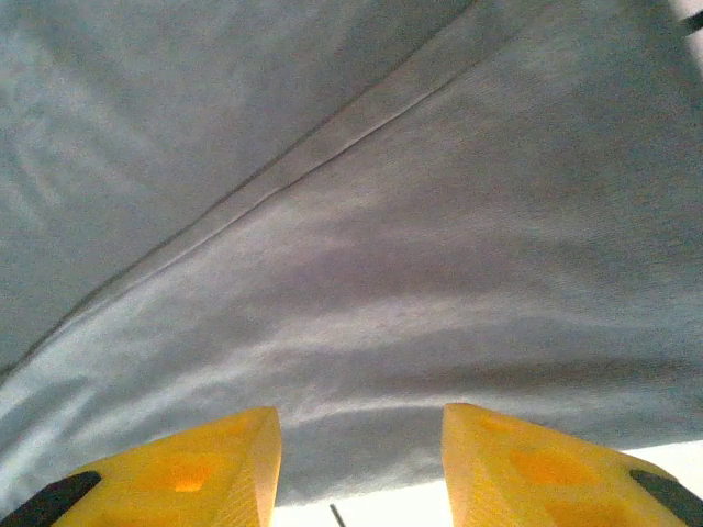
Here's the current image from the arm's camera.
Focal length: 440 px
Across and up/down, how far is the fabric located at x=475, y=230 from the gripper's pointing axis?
right 3.6 cm; up 2.2 cm

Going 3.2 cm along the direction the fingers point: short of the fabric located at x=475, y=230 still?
yes

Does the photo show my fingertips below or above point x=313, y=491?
above

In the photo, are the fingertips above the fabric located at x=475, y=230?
no

